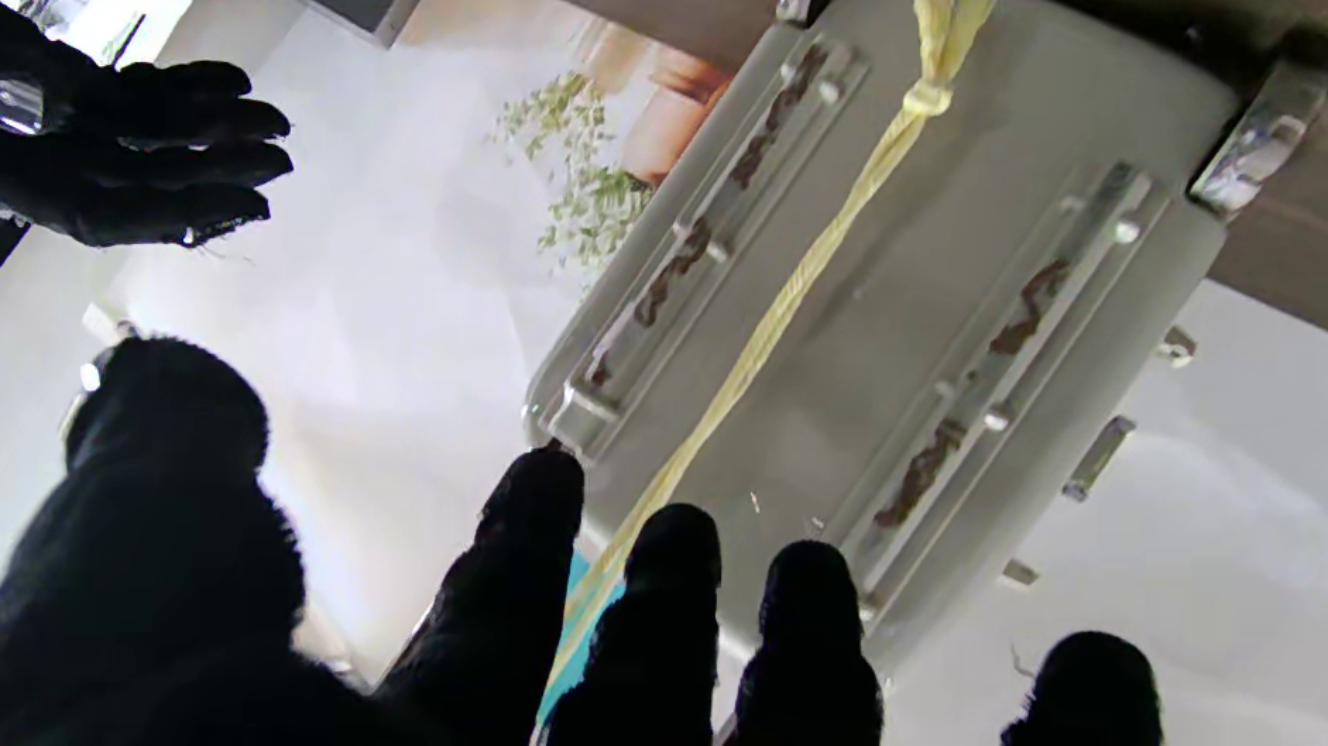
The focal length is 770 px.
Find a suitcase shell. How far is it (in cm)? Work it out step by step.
Location: (909, 430)
Opposite edges: (676, 166), (1088, 443)
Size in the image = √((1088 - 676)² + (443 - 166)²) = 496 px
Real size ≈ 17.7 cm
Depth = focal length × real size / size in the image = 770 × 17.7 / 496 = 27.5 cm
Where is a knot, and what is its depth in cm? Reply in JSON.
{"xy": [927, 99], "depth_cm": 27.1}
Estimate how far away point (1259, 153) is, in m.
0.235
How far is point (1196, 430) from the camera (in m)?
0.410
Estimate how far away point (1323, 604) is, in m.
0.365
